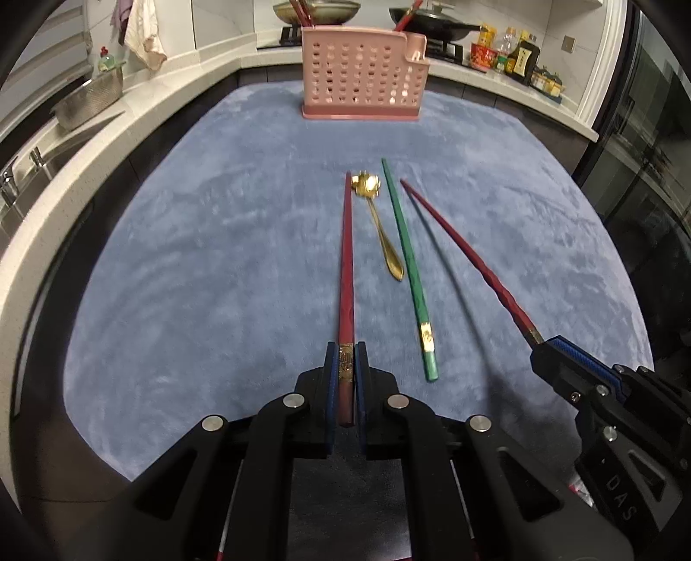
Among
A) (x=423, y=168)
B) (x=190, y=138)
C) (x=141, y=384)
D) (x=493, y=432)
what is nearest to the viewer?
(x=493, y=432)

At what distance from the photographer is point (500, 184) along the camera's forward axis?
28.4 centimetres

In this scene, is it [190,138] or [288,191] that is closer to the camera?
[288,191]

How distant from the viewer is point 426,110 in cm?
39.4

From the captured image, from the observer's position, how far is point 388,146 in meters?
0.304

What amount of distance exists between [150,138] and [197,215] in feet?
0.884

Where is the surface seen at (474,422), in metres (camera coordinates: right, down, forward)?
(0.039, 0.043, 0.065)

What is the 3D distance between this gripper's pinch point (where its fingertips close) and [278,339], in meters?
0.060

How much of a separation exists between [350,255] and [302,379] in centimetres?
11.5

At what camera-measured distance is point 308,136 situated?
308 mm

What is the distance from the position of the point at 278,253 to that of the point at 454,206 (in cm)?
18.0

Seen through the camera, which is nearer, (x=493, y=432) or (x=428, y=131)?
(x=493, y=432)

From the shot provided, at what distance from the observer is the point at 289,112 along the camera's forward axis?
1.159 feet

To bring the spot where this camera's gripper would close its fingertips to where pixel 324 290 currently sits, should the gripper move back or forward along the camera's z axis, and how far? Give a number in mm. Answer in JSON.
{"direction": "forward", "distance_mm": 60}

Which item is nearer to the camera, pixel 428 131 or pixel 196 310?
pixel 196 310

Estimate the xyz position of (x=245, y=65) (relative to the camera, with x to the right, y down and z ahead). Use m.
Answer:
(-0.292, -0.620, 0.538)

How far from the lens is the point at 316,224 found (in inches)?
8.79

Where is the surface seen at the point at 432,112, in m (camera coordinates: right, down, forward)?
(0.155, -0.303, 0.394)

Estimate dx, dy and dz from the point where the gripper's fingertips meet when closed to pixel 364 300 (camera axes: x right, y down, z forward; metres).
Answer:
(0.013, -0.020, 0.057)

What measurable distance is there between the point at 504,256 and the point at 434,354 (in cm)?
12.9

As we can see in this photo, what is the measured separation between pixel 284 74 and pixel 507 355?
838 mm

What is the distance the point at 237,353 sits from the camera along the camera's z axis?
162mm

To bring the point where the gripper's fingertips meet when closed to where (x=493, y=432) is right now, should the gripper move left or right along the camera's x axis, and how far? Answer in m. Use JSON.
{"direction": "right", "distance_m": 0.043}

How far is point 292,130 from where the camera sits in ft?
1.038

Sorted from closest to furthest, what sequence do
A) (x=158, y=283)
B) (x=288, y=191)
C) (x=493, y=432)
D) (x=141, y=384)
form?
(x=493, y=432), (x=141, y=384), (x=158, y=283), (x=288, y=191)

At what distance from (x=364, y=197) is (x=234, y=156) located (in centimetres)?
17.4

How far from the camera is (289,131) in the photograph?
31.6cm
